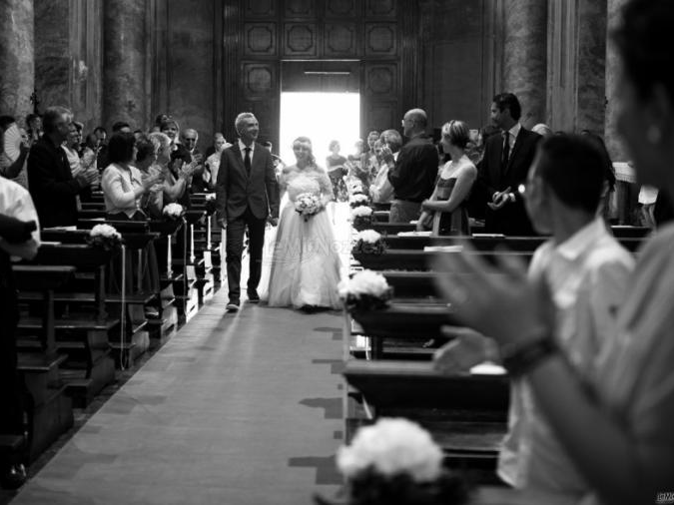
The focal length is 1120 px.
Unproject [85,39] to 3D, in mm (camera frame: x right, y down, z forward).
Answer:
(-4242, -3594, 18801)

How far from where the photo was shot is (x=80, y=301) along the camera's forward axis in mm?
8309

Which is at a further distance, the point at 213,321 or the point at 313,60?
the point at 313,60

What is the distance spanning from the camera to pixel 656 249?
171cm

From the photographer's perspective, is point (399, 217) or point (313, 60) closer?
point (399, 217)

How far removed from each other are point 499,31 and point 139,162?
1554cm

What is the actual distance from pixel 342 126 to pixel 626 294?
25.9 m

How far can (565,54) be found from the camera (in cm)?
1743

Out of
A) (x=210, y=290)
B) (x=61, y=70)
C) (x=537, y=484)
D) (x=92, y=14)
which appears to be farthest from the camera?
(x=92, y=14)

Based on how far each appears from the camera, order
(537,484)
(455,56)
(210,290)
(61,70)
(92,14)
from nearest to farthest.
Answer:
(537,484) < (210,290) < (61,70) < (92,14) < (455,56)

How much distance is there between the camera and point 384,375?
385cm

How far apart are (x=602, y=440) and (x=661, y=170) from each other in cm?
37

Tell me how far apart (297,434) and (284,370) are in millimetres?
2031

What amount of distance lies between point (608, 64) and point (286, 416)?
7.34m

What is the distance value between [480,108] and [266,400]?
18.6 m

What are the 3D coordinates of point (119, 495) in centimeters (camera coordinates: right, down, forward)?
(-103, 116, 530)

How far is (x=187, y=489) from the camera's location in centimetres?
541

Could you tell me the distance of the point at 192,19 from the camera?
26.3 m

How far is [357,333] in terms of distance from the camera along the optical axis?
21.6 ft

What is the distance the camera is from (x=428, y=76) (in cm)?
2635

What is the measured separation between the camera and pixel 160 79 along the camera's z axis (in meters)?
25.7

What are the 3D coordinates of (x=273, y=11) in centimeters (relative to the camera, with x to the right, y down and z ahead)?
(-154, -579, 2686)
